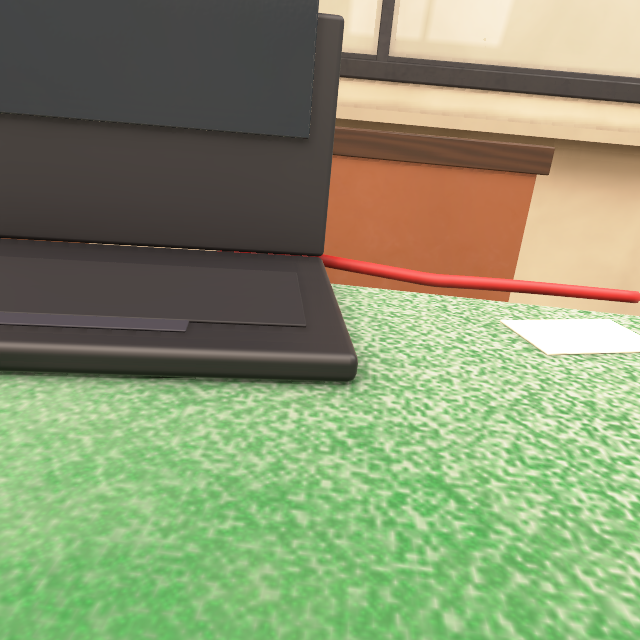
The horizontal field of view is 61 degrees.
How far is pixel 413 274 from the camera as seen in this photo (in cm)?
47.9

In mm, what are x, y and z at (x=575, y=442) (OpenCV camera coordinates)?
(125, 60, 266)

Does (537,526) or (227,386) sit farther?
(227,386)

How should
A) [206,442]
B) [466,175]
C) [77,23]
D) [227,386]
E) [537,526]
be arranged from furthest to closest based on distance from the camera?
[466,175], [77,23], [227,386], [206,442], [537,526]

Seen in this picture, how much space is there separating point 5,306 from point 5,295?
20mm

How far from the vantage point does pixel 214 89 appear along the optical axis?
16.50 inches

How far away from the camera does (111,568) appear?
0.566ft

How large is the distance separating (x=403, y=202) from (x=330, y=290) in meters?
0.690

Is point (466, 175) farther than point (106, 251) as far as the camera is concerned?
Yes

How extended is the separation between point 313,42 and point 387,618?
392 mm

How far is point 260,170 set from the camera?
1.468 feet

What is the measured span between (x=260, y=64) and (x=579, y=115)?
6.439ft

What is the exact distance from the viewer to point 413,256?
3.529ft

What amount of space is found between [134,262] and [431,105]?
187.0cm

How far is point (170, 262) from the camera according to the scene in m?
0.428

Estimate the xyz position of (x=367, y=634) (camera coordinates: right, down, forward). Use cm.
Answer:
(1.4, 9.2, 15.9)

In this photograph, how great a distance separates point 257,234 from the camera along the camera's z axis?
0.467m

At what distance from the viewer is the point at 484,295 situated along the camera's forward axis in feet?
3.584

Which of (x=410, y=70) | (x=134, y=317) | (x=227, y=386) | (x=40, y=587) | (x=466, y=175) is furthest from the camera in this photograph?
(x=410, y=70)

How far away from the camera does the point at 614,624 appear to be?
0.169m

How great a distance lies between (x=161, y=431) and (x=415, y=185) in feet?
2.874

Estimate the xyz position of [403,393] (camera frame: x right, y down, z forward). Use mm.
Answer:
(46, 40, 297)

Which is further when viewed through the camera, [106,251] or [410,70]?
[410,70]
